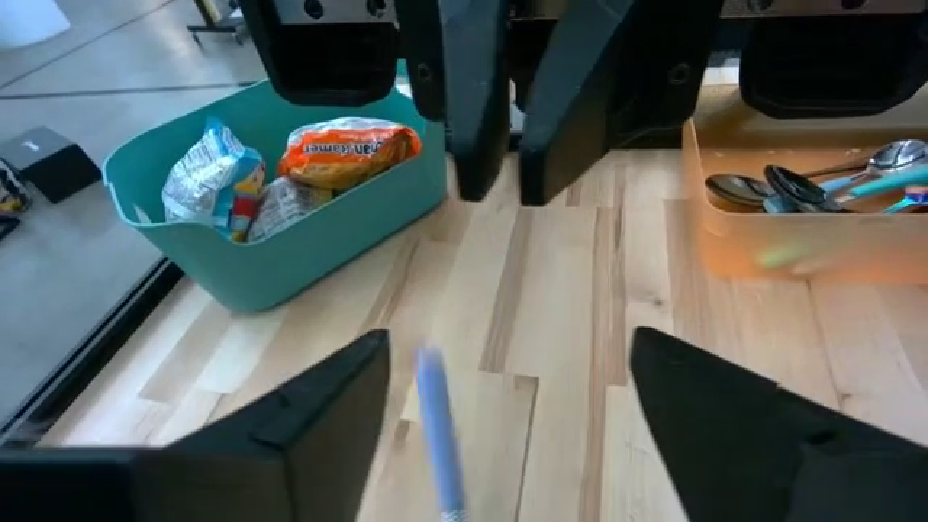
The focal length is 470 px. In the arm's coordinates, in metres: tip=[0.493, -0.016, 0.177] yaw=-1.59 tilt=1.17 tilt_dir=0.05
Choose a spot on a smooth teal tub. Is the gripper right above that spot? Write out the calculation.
Smooth teal tub: pixel (253, 274)
Going straight down, the gripper lands at: (511, 347)
Gap right in the image ≈ -0.204 m
Gap up in the image ≈ 0.194 m
Image right, in the arm's axes = (cos(yaw), sin(yaw)) = (cos(-1.59), sin(-1.59)) = (-0.019, -1.000)
Image up, in the arm's axes = (-sin(yaw), cos(yaw)) = (1.000, -0.019)
Move = gap right * image right + gap up * image up = -0.204 * (-0.019, -1.000) + 0.194 * (1.000, -0.019) = (0.198, 0.200) m
Goal = tip + move = (0.493, -0.016) + (0.198, 0.200) = (0.691, 0.184) m
Length of the move = sqrt(0.198^2 + 0.200^2) = 0.281 m
Lined up (within 0.02 m)? 0.281 >= 0.02, so no
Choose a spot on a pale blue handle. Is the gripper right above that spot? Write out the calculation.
Pale blue handle: pixel (875, 187)
Going straight down, the gripper lands at: (511, 347)
Gap right in the image ≈ 0.292 m
Gap up in the image ≈ 0.249 m
Image right, in the arm's axes = (cos(yaw), sin(yaw)) = (cos(-1.59), sin(-1.59)) = (-0.019, -1.000)
Image up, in the arm's axes = (-sin(yaw), cos(yaw)) = (1.000, -0.019)
Move = gap right * image right + gap up * image up = 0.292 * (-0.019, -1.000) + 0.249 * (1.000, -0.019) = (0.243, -0.297) m
Goal = tip + move = (0.493, -0.016) + (0.243, -0.297) = (0.736, -0.313) m
Length of the move = sqrt(0.243^2 + (-0.297)^2) = 0.384 m
Lined up (within 0.02 m)? 0.384 >= 0.02, so no
